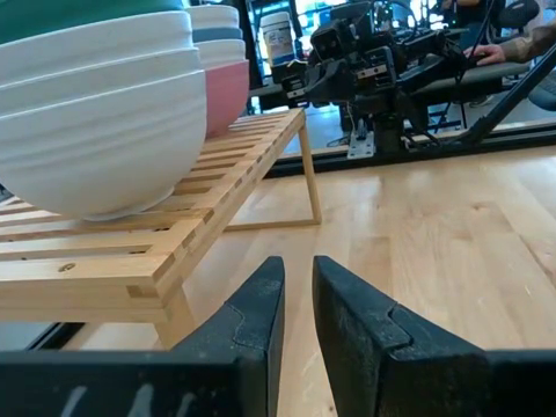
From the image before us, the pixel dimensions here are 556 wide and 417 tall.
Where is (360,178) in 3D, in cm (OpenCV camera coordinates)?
(14.8, -5.3, 67.8)

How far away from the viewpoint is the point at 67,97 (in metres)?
0.169

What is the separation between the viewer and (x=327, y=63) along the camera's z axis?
57.3cm

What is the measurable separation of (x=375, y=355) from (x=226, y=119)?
1.318 ft

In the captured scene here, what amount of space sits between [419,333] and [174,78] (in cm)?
18.9

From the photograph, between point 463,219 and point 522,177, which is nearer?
point 463,219

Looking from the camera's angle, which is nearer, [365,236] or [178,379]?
[178,379]

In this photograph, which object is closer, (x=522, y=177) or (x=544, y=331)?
(x=544, y=331)

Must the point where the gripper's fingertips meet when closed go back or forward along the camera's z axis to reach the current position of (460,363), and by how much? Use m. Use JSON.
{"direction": "back", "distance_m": 0.069}

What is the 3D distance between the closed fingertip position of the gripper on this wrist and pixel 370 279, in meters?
0.308

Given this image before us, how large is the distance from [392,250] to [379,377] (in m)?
0.399

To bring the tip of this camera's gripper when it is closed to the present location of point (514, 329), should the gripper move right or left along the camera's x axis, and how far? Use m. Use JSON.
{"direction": "right", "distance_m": 0.181}

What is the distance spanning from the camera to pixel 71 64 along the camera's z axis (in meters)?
0.167

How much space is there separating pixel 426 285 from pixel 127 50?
1.076 ft

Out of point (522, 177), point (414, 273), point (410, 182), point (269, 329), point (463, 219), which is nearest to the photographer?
point (269, 329)

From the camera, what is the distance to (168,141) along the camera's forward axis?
0.698 ft

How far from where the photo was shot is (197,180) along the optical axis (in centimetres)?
28.0

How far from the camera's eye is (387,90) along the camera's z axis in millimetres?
673

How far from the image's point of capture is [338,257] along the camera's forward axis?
1.488ft

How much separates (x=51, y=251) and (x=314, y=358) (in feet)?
0.715

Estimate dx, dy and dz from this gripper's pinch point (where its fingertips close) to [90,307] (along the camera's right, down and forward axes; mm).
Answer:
(-97, 27, 67)

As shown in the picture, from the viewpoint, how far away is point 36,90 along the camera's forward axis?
0.533ft

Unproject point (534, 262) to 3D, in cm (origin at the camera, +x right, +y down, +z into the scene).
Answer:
(25.0, 5.3, 36.8)

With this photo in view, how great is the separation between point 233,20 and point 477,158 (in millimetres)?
475

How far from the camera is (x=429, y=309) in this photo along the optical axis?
1.113ft

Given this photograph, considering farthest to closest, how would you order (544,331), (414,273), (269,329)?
(414,273), (544,331), (269,329)

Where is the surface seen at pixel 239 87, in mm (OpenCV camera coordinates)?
(-45, -138, 429)
